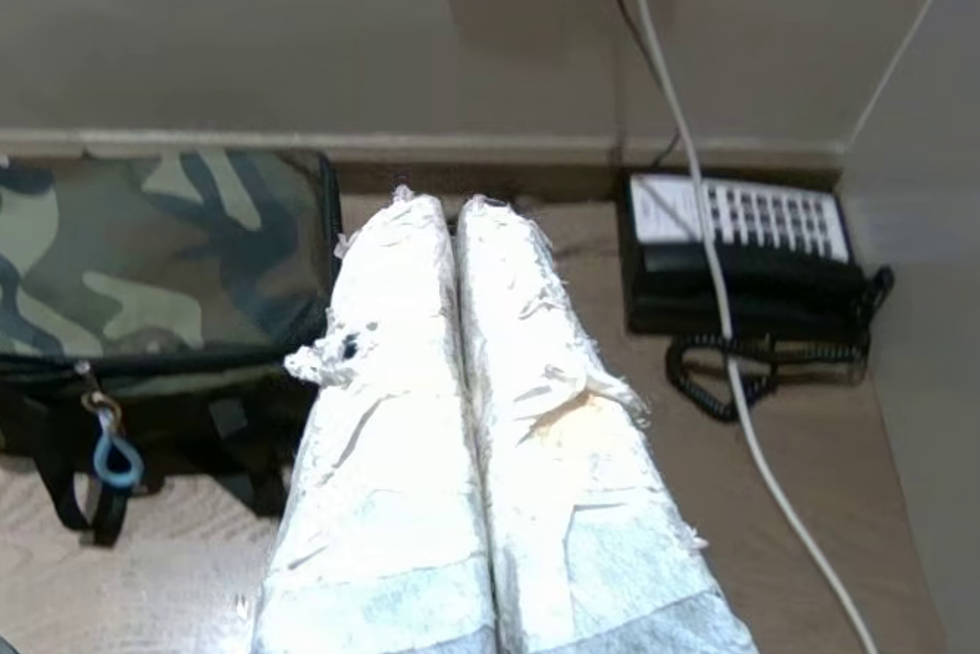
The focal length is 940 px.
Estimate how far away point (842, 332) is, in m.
0.86
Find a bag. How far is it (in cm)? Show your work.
Location: (125, 274)
Opposite edges: (124, 159), (124, 510)
Apparent span = 510 - 159 = 351 px
Physical span ≈ 29.8 cm
Distance = focal length * physical span / apparent span = 940 * 29.8 / 351 = 79.8 cm
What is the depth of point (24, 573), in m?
0.78
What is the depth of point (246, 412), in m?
0.73
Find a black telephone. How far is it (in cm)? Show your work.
Location: (805, 296)
Opposite edges: (625, 297), (885, 297)
Apparent span = 885 - 625 = 260 px
Physical span ≈ 23.2 cm
Distance = focal length * physical span / apparent span = 940 * 23.2 / 260 = 83.9 cm
